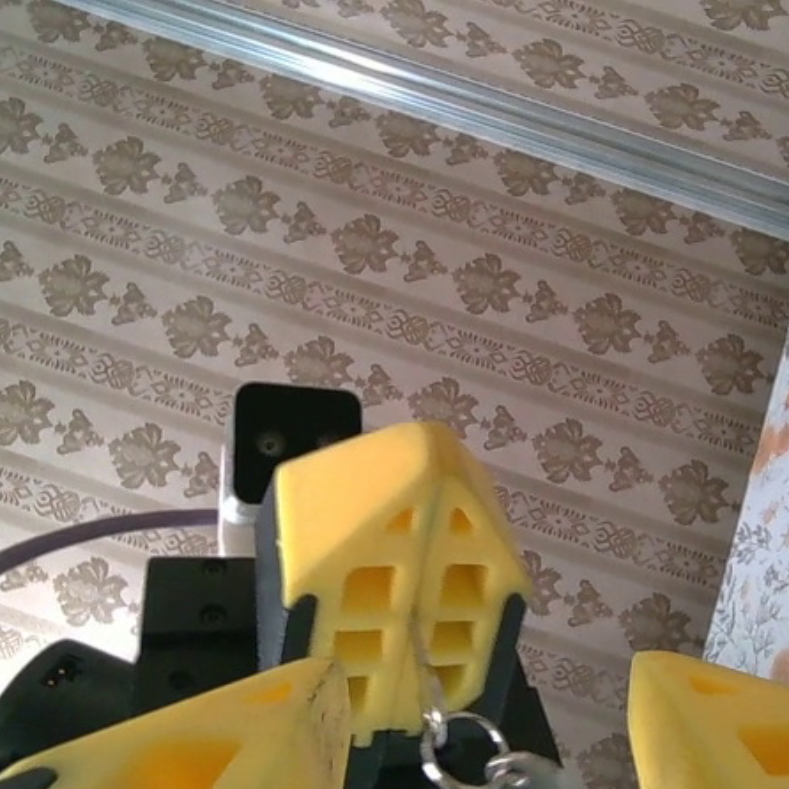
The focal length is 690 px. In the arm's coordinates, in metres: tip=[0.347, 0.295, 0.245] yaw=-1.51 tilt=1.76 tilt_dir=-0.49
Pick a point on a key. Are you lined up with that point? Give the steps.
Key: at (533, 781)
Going straight down, the gripper lands: right of the image
Error right in the image ≈ -0.035 m
Error up in the image ≈ 0.083 m
Image right, in the arm's axes = (cos(yaw), sin(yaw)) = (cos(-1.51), sin(-1.51)) = (0.061, -0.998)
Image up, in the arm's axes = (-sin(yaw), cos(yaw)) = (0.998, 0.061)
Move = error right × image right + error up × image up = -0.035 × (0.061, -0.998) + 0.083 × (0.998, 0.061) = (0.081, 0.040) m
Target = tip + move = (0.347, 0.295) + (0.081, 0.040) = (0.428, 0.335) m
Distance to move = √(0.081² + 0.040²) = 0.090 m
Lined up (within 0.02 m)? 0.090 ≥ 0.02, so no
